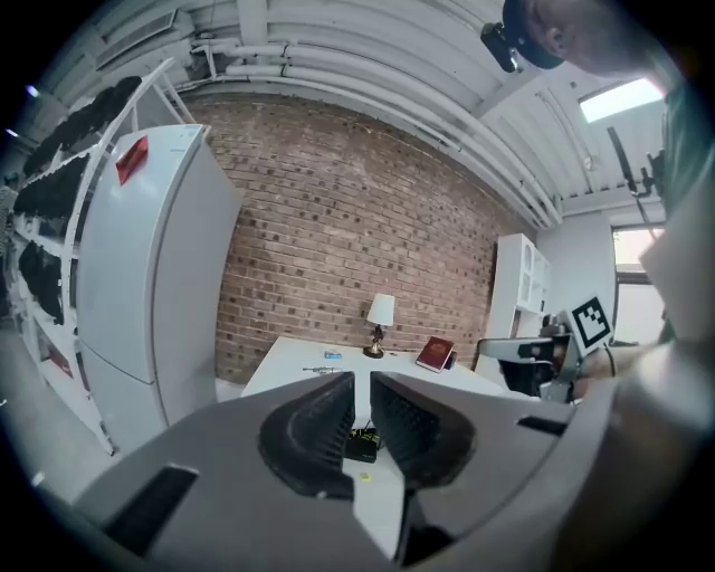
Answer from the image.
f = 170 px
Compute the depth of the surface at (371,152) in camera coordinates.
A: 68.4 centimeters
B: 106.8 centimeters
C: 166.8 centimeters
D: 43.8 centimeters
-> B
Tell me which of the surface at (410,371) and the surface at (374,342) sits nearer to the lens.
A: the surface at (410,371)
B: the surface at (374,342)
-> A
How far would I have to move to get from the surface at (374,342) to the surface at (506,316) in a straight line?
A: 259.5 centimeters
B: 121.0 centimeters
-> B
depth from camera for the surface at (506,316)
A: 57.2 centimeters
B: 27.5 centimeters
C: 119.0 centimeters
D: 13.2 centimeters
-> C
